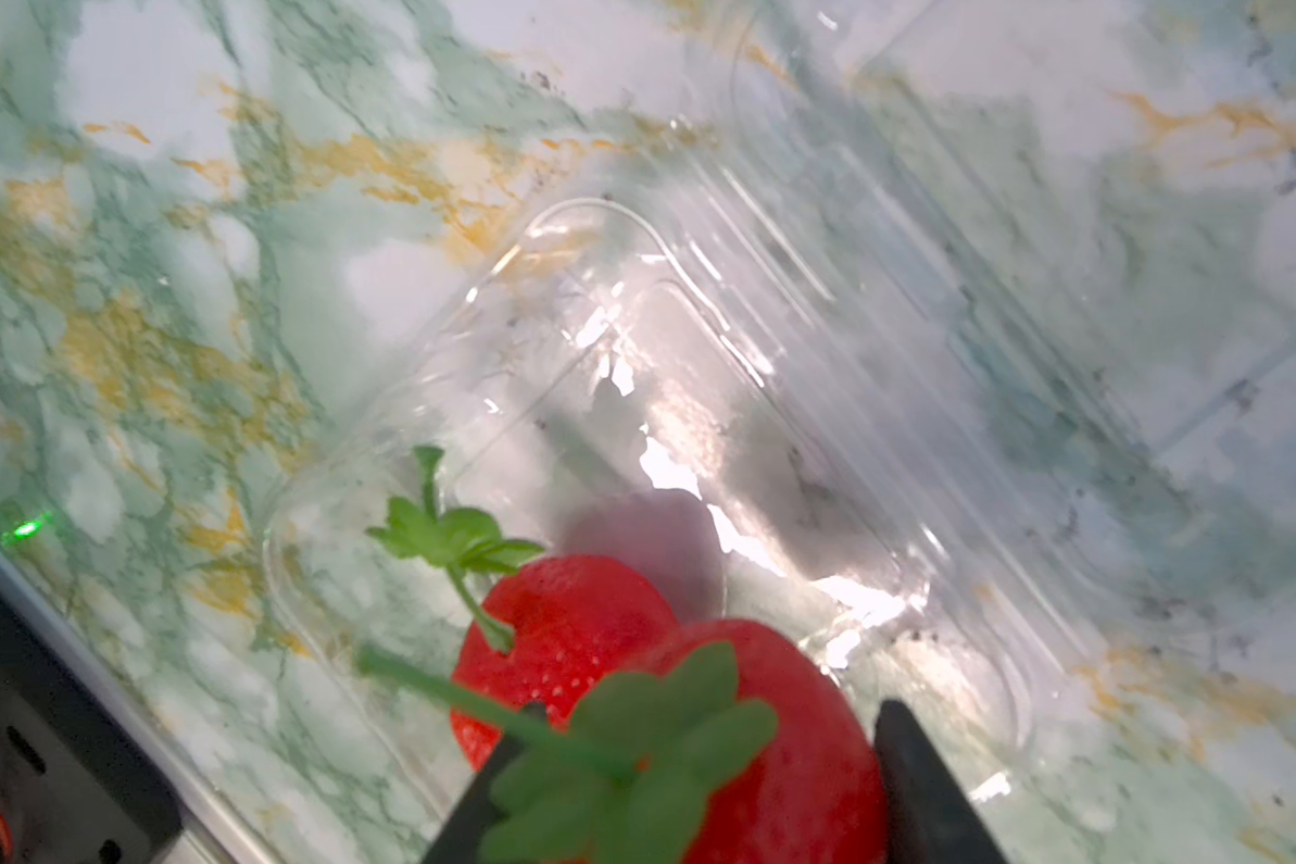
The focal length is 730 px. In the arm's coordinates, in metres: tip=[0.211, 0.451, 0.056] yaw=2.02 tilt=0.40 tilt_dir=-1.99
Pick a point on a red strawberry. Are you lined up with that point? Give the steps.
Red strawberry: at (717, 811)
Spot straight below the gripper: (691, 744)
Error right in the image ≈ 0.009 m
Error up in the image ≈ 0.014 m (measured in the arm's xy plane; from this camera angle, the point appears below the landing spot)
Image right, in the arm's axes = (cos(yaw), sin(yaw)) = (cos(2.02), sin(2.02)) = (-0.434, 0.901)
Image up, in the arm's axes = (-sin(yaw), cos(yaw)) = (-0.901, -0.434)
Move = error right × image right + error up × image up = 0.009 × (-0.434, 0.901) + 0.014 × (-0.901, -0.434) = (-0.017, 0.002) m
Goal = tip + move = (0.211, 0.451) + (-0.017, 0.002) = (0.194, 0.453) m
Distance to move = √((-0.017)² + 0.002²) = 0.017 m
Lined up (within 0.02 m)? 0.017 < 0.02, so yes
